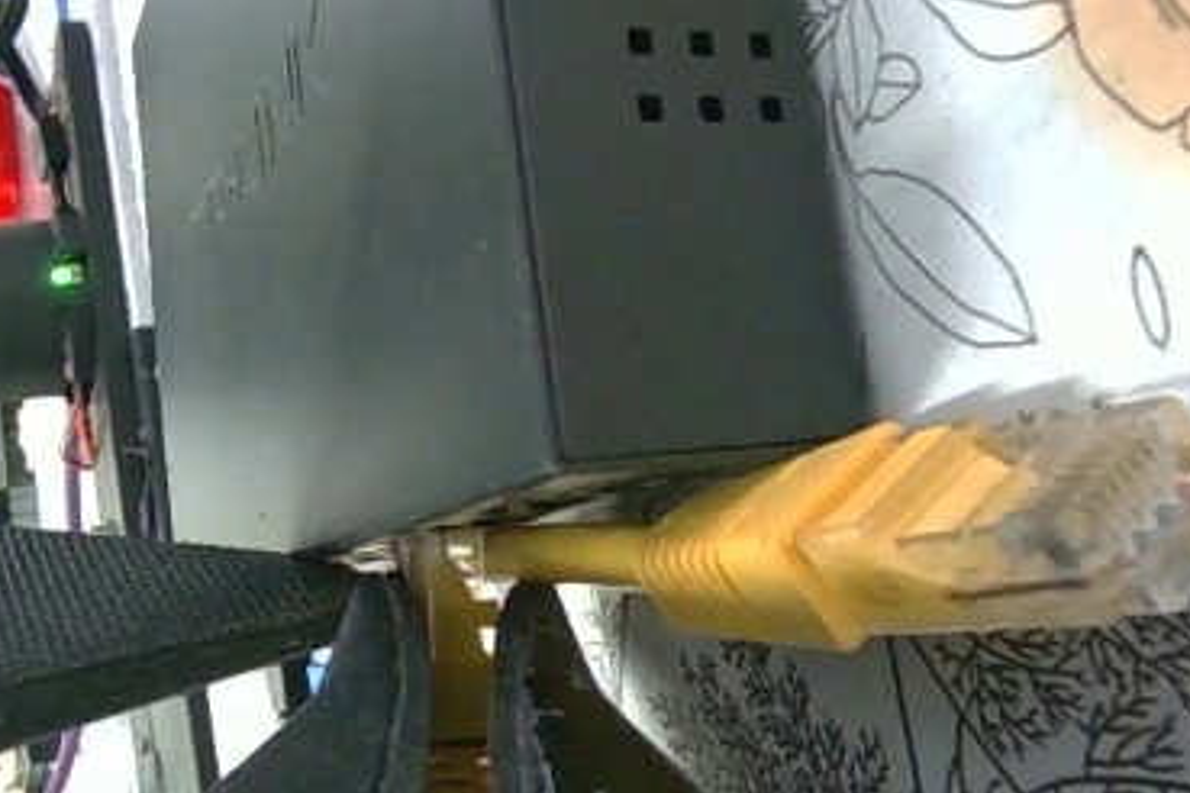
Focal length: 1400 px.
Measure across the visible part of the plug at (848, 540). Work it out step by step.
Physical size ≈ 1.3 cm
Edges: (836, 442), (861, 646)
Size in the image = √((861 − 836)² + (646 − 442)²) = 206 px
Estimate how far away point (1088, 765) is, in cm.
8.7
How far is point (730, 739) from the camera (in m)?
0.128
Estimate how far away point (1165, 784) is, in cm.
8.2
